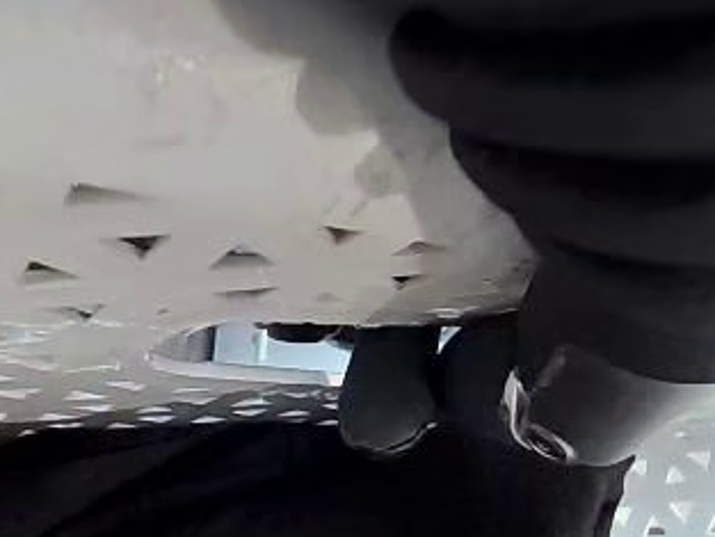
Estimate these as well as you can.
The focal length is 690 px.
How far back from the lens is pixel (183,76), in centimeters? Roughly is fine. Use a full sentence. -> The depth of pixel (183,76) is 6 cm.
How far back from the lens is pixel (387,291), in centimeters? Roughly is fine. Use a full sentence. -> The depth of pixel (387,291) is 11 cm.
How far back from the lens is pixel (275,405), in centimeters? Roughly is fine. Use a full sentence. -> The depth of pixel (275,405) is 15 cm.
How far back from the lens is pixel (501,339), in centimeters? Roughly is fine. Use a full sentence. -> The depth of pixel (501,339) is 12 cm.
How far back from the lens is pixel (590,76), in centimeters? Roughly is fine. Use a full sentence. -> The depth of pixel (590,76) is 5 cm.
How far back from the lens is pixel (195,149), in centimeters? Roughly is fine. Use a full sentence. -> The depth of pixel (195,149) is 7 cm.
